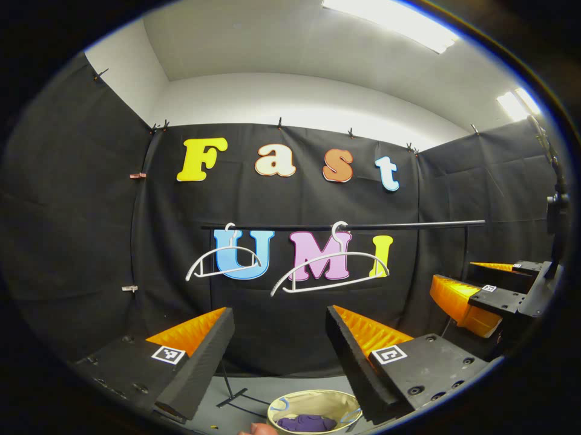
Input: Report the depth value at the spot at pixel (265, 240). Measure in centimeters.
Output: 99 cm
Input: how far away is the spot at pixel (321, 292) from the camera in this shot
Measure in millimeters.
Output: 996 mm
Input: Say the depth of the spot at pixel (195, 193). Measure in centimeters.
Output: 96 cm
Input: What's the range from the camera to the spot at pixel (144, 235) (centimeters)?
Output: 85 cm
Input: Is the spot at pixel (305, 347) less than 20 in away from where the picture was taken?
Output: nope
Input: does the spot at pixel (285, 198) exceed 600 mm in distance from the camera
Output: yep
